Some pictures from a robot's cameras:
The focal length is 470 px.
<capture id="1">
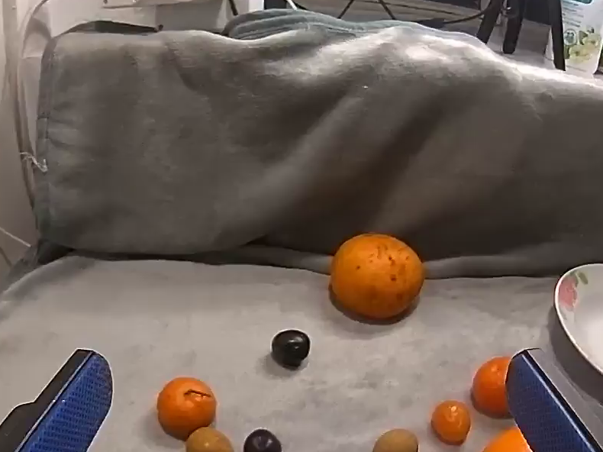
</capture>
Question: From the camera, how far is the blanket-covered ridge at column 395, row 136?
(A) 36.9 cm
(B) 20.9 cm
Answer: A

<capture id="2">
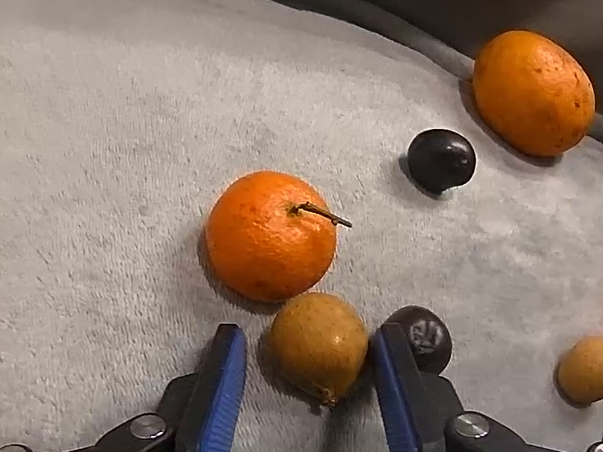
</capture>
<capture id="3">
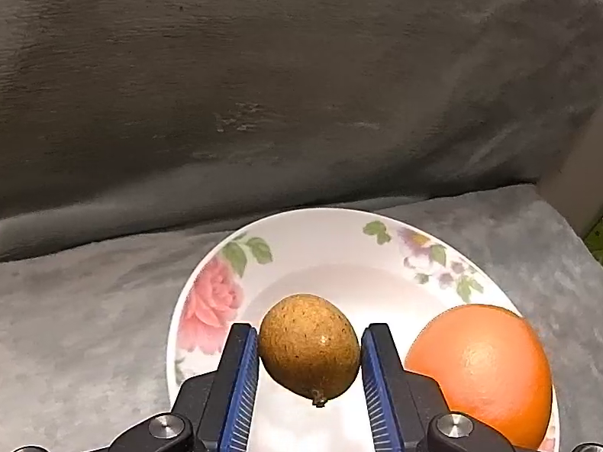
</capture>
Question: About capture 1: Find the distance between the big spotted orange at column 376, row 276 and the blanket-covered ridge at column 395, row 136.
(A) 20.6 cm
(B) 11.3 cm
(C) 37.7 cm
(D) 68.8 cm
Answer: B

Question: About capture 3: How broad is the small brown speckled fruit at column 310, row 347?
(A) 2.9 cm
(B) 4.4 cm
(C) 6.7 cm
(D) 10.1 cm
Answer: A

